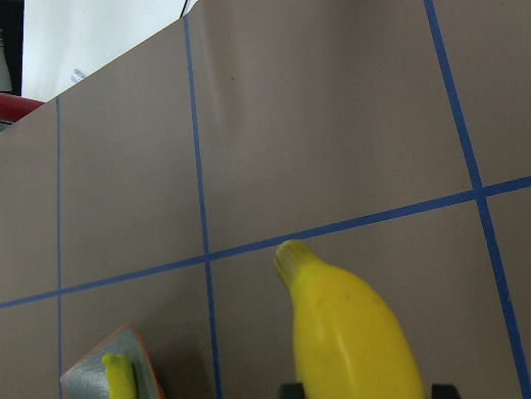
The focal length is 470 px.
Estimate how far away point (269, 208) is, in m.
0.63
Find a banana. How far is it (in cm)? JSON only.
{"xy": [352, 352], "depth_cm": 14.3}
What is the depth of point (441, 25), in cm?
52.8
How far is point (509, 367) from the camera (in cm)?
44.1
